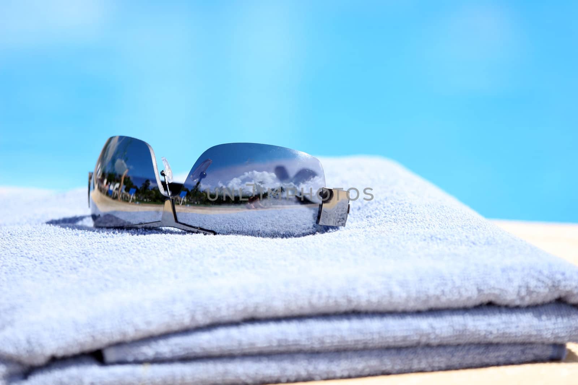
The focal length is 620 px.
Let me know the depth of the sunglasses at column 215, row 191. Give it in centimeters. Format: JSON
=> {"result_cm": 28.3}
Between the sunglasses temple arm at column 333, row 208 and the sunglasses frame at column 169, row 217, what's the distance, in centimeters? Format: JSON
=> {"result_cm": 7.8}
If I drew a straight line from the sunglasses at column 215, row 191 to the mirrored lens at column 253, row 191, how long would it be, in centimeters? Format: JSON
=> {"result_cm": 1.7}
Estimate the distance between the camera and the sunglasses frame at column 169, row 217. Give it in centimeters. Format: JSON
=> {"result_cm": 29.2}
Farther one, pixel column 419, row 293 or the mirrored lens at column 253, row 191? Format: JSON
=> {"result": "mirrored lens at column 253, row 191"}
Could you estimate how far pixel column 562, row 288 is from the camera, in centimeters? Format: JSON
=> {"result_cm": 20.6}
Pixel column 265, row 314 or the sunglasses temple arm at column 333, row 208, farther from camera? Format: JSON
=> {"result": "sunglasses temple arm at column 333, row 208"}
